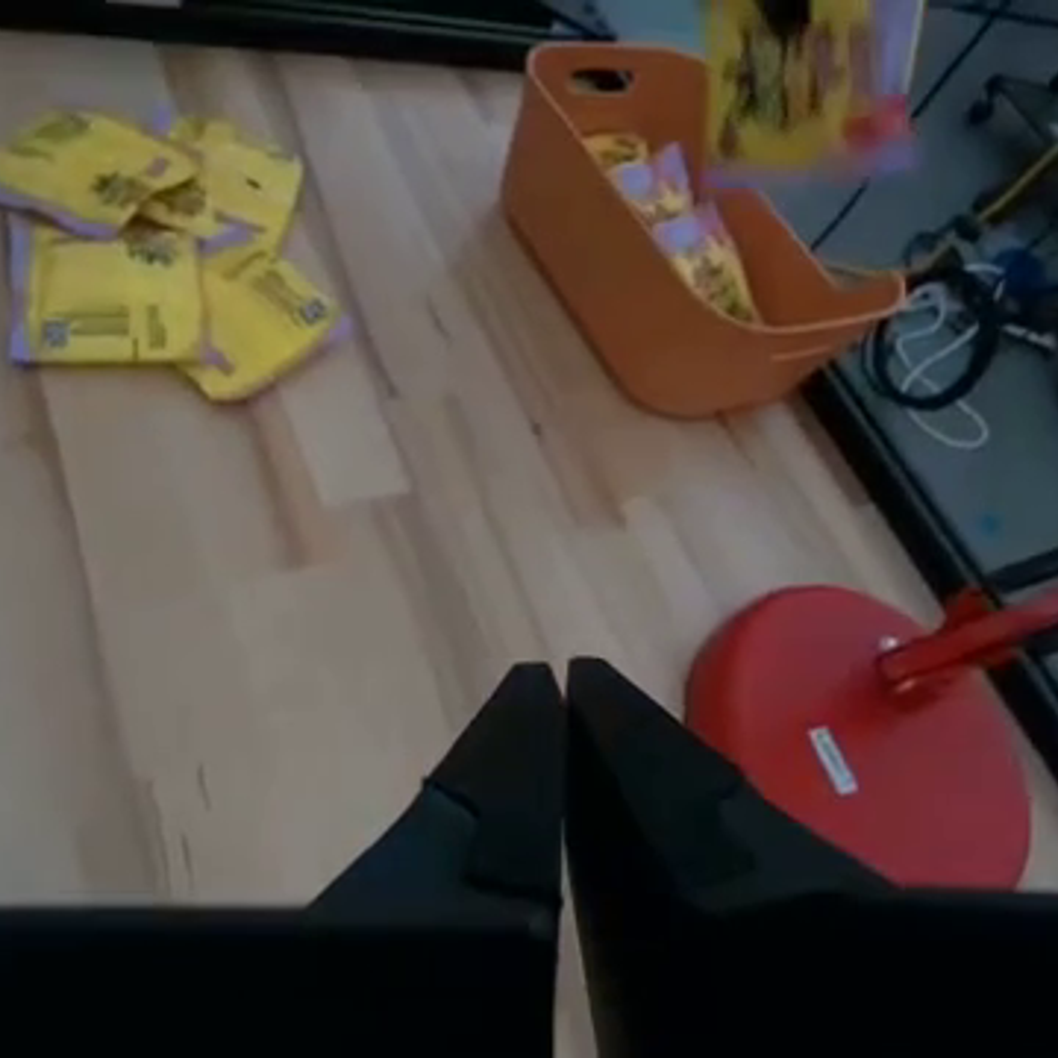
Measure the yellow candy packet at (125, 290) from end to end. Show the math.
True span ≈ 7.3 cm
Opposite edges: (16, 290), (198, 290)
Apparent span = 198 - 16 = 182 px
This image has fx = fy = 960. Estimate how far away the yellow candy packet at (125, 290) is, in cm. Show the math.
Distance = focal length * true span / apparent span = 960 * 7.3 / 182 = 38.5 cm
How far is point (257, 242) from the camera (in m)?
0.45
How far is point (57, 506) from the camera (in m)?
0.35
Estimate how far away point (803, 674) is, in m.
0.38
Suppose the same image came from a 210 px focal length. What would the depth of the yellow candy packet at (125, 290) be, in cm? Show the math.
Distance = focal length * true span / apparent span = 210 * 7.3 / 182 = 8.4 cm
